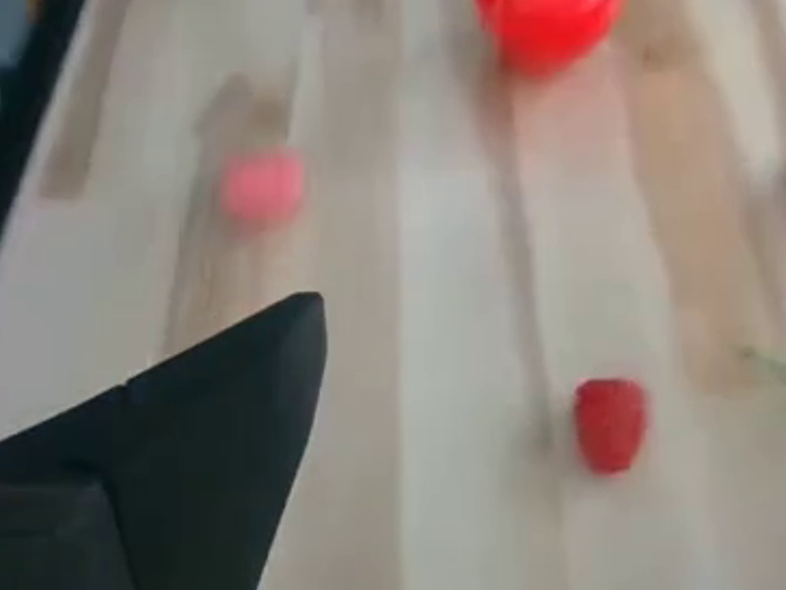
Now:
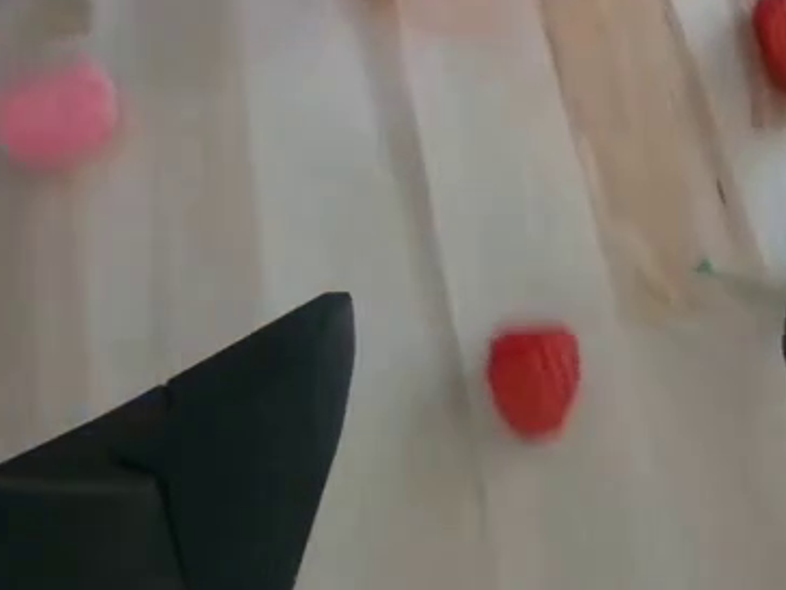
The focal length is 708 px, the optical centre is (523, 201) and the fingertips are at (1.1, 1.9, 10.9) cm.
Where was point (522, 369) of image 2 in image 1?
[601, 413]
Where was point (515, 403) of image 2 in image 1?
[593, 440]
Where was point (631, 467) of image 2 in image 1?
[686, 509]
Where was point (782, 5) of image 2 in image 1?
out of view
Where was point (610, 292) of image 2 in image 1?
[676, 363]
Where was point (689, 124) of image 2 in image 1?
[746, 239]
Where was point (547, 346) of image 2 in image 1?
[622, 396]
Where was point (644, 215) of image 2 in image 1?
[705, 305]
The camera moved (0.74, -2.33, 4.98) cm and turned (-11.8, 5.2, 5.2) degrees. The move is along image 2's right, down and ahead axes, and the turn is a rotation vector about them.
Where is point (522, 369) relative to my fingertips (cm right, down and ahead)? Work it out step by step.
Match in image 1: (601, 413)
Lens distortion: small
Corrected for the turn = (601, 413) rotated by (11.8, -5.2, -5.2) degrees = (546, 256)
Parallax in y = 256 − 369 = -113 px
Pixels from centre = 256 − 201 = 55 px
Depth = (focal length × move down − pixels from centre × move ahead) ÷ parallax = (708 × (-2.33) − 55 × 4.98) ÷ (-113) = (-1649.64 − 273.9) ÷ (-113) = -1923.54 ÷ (-113) = 17.0 cm
Right of the camera = (x − centre x) × depth ÷ focal length = (522 − 523) × 17.0 ÷ 708 = 0.0 cm
Down from the camera = (y − centre y) × depth ÷ focal length = (369 − 201) × 17.0 ÷ 708 = 4.0 cm
From the fingertips = (right, down, depth) − fingertips = (0.0, 4.0, 17.0) − (1.1, 1.9, 10.9) = (-1.1, 2.1, 6.1) cm
Would the fingertips close on that exact spot? no
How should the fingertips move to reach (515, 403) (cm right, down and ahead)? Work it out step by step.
Match in image 1: (593, 440)
Lens distortion: small
Corrected for the turn = (593, 440) rotated by (11.8, -5.2, -5.2) degrees = (541, 281)
Parallax in y = 281 − 403 = -122 px
Pixels from centre = 281 − 201 = 80 px
Depth = (focal length × move down − pixels from centre × move ahead) ÷ parallax = (708 × (-2.33) − 80 × 4.98) ÷ (-122) = (-1649.64 − 398.4) ÷ (-122) = -2048.04 ÷ (-122) = 16.8 cm
Right of the camera = (x − centre x) × depth ÷ focal length = (515 − 523) × 16.8 ÷ 708 = -0.2 cm
Down from the camera = (y − centre y) × depth ÷ focal length = (403 − 201) × 16.8 ÷ 708 = 4.8 cm
From the fingertips = (right, down, depth) − fingertips = (-0.2, 4.8, 16.8) − (1.1, 1.9, 10.9) = (-1.3, 2.9, 5.9) cm
Would the fingertips close on that exact spot? no
